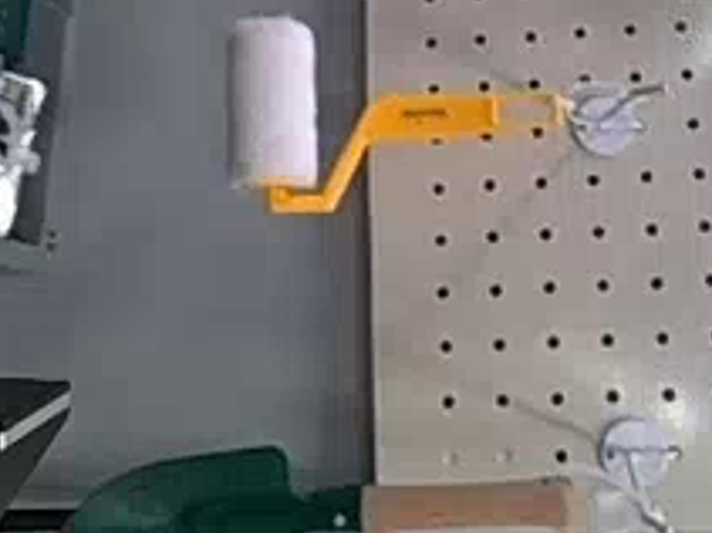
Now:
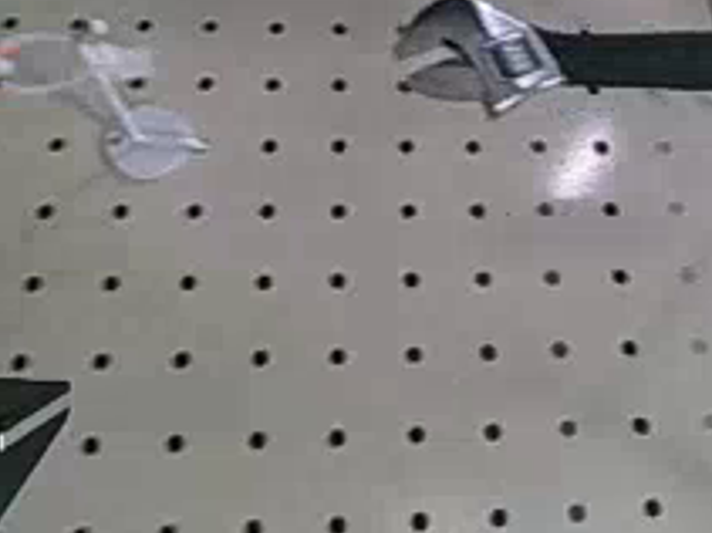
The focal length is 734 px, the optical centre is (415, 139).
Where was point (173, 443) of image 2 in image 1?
[661, 338]
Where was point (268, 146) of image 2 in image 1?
[692, 124]
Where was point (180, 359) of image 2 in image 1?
[656, 282]
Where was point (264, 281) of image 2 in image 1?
[705, 226]
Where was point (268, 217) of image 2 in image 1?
[700, 178]
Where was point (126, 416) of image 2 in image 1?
[626, 321]
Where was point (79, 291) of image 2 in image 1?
[578, 238]
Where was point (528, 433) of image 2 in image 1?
out of view
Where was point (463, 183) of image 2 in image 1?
out of view
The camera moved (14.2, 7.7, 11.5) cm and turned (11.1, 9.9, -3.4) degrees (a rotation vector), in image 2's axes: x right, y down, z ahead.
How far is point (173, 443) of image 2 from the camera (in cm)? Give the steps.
Same point in image 1: (661, 338)
Lens distortion: small
With the camera's turn undone = (661, 338) rotated by (-11.1, -9.9, 3.4) degrees = (522, 501)
Disparity in x = 522 - 173 = 349 px
Pixels from centre = 522 - 415 = 107 px
Depth = (focal length * move right - pixels from centre * move ahead) / disparity = (734 * 14.2 - 107 * 11.5) / 349 = (10422.8 - 1230.5) / 349 = 9192.3 / 349 = 26.3 cm
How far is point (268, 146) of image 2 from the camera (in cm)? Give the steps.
Same point in image 1: (692, 124)
Lens distortion: small
With the camera's turn undone = (692, 124) rotated by (-11.1, -9.9, 3.4) degrees = (554, 277)
Disparity in x = 554 - 268 = 286 px
Pixels from centre = 554 - 415 = 139 px
Depth = (focal length * move right - pixels from centre * move ahead) / disparity = (734 * 14.2 - 139 * 11.5) / 286 = (10422.8 - 1598.5) / 286 = 8824.3 / 286 = 30.9 cm
